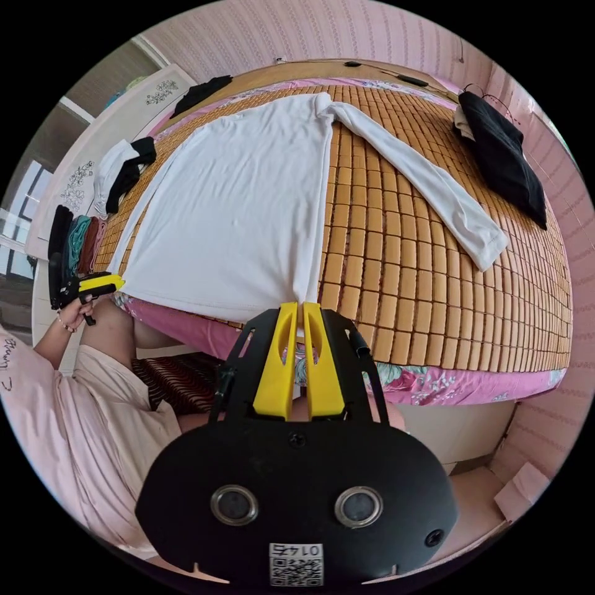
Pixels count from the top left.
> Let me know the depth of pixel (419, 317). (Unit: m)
Approx. 0.193m.
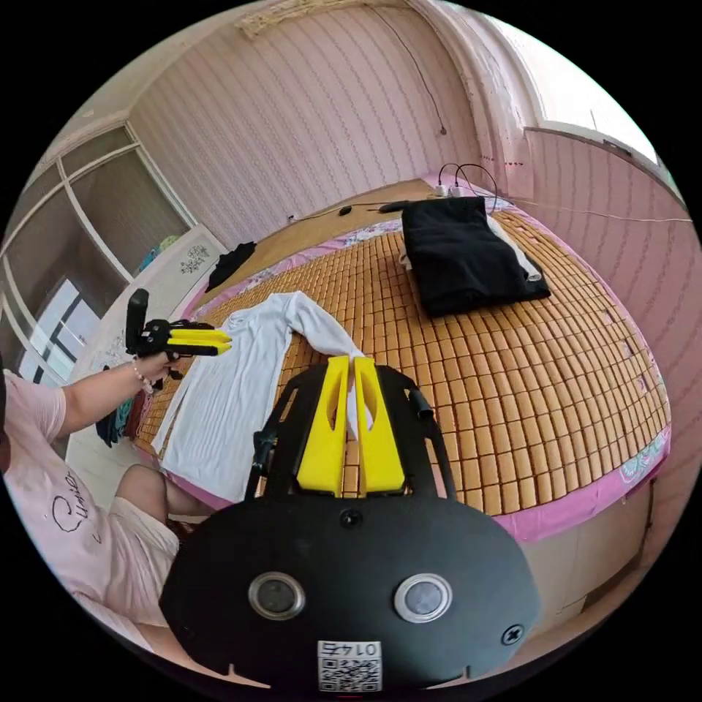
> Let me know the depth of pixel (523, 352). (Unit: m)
Approx. 0.309m.
